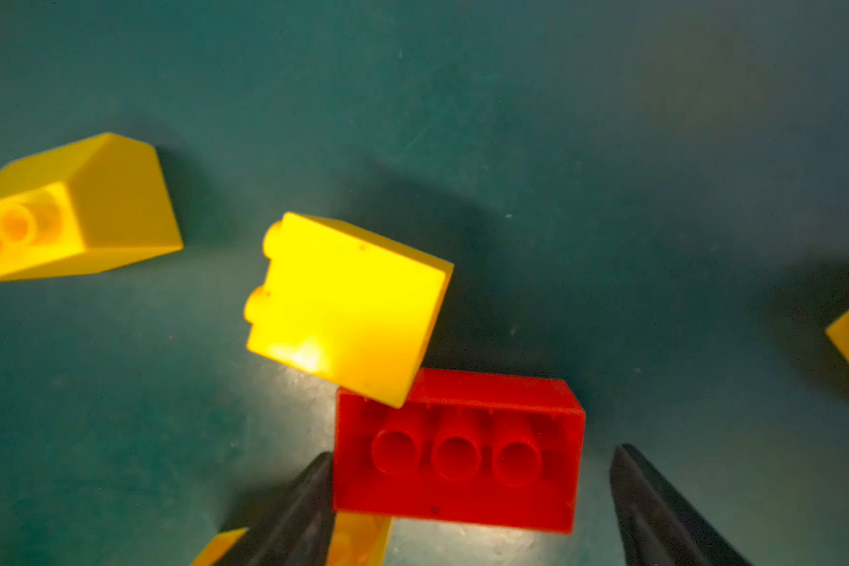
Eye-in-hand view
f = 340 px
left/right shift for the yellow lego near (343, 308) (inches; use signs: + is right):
-1.0
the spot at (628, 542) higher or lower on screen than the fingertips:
lower
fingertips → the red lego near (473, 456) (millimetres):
14
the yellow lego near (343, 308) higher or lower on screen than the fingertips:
higher
